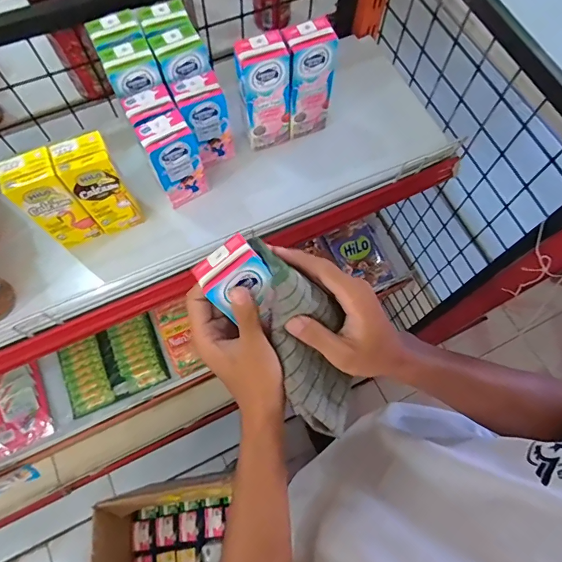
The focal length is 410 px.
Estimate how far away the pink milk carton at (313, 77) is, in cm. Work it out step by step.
Endpoints: (308, 20), (318, 130)
Real size ≈ 13.2 cm
Apparent size = √((318 - 308)² + (130 - 20)²) = 110 px
Distance = focal length · real size / apparent size = 410 · 13.2 / 110 = 49.2 cm
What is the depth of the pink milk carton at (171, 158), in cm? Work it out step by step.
Endpoints: (156, 116), (194, 198)
Real size ≈ 10.2 cm
Apparent size = √((194 - 156)² + (198 - 116)²) = 90 px
Distance = focal length · real size / apparent size = 410 · 10.2 / 90 = 46.5 cm
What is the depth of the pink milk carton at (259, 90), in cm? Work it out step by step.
Endpoints: (258, 34), (279, 143)
Real size ≈ 13.0 cm
Apparent size = √((279 - 258)² + (143 - 34)²) = 111 px
Distance = focal length · real size / apparent size = 410 · 13.0 / 111 = 48.0 cm
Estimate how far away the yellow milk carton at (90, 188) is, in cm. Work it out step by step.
Endpoints: (70, 139), (120, 231)
Real size ≈ 11.4 cm
Apparent size = √((120 - 70)² + (231 - 139)²) = 105 px
Distance = focal length · real size / apparent size = 410 · 11.4 / 105 = 44.5 cm
